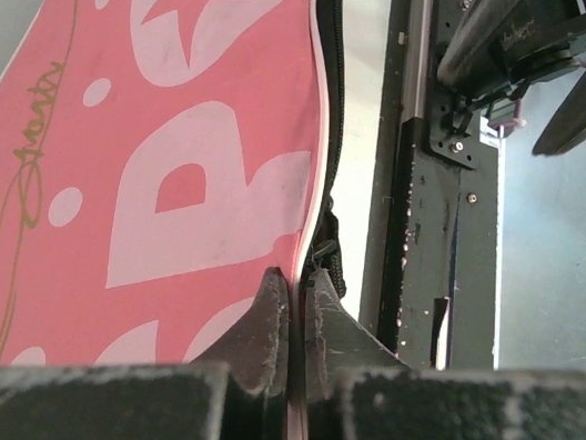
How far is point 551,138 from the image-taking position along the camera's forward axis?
14.6cm

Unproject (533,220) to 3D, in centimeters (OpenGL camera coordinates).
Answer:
(26.8, -0.1, -52.4)

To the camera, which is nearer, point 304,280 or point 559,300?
point 304,280

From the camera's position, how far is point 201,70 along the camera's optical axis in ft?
0.658

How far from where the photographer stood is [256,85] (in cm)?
17.9

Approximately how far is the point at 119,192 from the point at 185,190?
0.122 ft

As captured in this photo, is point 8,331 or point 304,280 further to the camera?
point 8,331

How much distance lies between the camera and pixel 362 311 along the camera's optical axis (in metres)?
0.400

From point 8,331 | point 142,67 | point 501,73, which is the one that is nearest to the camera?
point 8,331

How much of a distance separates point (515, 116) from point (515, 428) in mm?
571

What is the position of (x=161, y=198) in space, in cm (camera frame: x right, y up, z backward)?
(-5.2, 0.8, -18.9)

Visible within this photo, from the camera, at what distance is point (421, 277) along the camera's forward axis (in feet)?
1.413

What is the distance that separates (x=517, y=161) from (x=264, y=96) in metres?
0.442

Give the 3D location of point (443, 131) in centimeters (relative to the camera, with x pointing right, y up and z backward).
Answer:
(14.9, 8.7, -46.8)

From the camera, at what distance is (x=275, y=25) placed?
182 millimetres

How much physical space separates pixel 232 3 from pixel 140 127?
0.066m

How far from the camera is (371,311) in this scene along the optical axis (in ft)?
1.336

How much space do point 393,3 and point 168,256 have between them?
41.5 centimetres

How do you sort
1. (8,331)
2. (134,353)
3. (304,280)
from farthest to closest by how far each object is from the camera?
(8,331) → (134,353) → (304,280)

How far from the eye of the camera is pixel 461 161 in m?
0.471

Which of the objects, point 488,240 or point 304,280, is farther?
point 488,240

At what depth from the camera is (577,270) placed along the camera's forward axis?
0.548m

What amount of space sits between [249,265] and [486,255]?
0.383 meters
